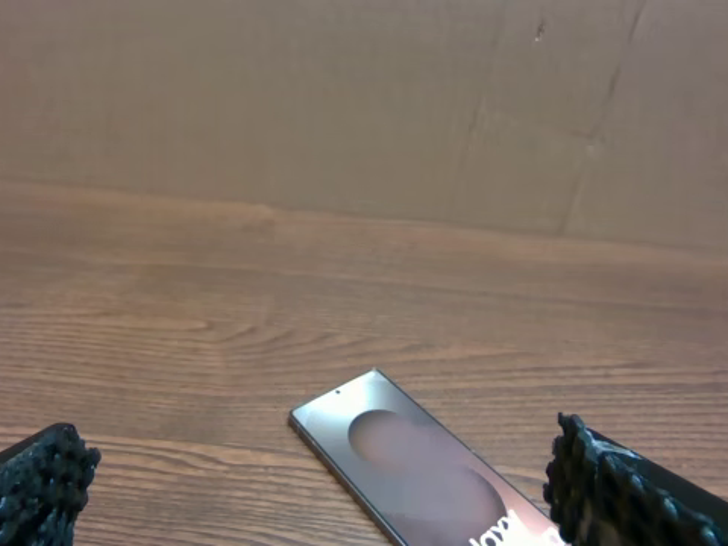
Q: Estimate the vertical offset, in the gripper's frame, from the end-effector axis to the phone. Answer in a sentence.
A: It's 15.9 centimetres down.
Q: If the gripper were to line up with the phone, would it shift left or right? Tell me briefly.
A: Right, as far as I can tell.
